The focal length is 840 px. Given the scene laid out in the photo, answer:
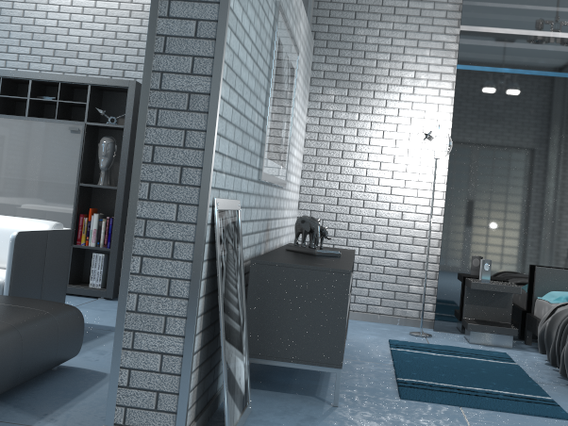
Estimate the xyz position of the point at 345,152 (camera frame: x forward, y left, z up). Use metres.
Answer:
(7.65, -0.56, 0.56)

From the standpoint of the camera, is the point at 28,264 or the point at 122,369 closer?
the point at 122,369

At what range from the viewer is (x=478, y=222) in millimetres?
7387

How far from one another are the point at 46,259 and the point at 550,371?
3525mm

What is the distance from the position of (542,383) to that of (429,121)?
2.85 meters

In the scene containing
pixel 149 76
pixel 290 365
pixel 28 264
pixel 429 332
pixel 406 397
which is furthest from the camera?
pixel 429 332

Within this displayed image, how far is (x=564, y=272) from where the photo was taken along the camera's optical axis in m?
7.18

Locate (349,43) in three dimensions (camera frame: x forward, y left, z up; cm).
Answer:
(764, -60, 156)

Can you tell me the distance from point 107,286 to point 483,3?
4.15 metres

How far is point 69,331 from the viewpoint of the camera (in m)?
4.26

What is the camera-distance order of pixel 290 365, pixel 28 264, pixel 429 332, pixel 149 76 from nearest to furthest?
pixel 149 76 < pixel 290 365 < pixel 28 264 < pixel 429 332

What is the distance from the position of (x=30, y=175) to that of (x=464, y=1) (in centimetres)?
415

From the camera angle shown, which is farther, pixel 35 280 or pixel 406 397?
pixel 35 280

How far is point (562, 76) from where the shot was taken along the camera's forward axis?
7.32 meters

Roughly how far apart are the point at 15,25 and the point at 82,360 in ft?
14.5

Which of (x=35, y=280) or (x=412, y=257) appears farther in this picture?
(x=412, y=257)

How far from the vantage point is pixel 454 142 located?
7.41 metres

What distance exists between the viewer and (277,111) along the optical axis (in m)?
5.14

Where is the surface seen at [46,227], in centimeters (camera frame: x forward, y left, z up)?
(558, 159, -10)

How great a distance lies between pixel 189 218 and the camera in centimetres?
321

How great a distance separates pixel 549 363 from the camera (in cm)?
633

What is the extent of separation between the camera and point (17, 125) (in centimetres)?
733

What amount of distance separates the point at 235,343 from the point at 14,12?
5.52m
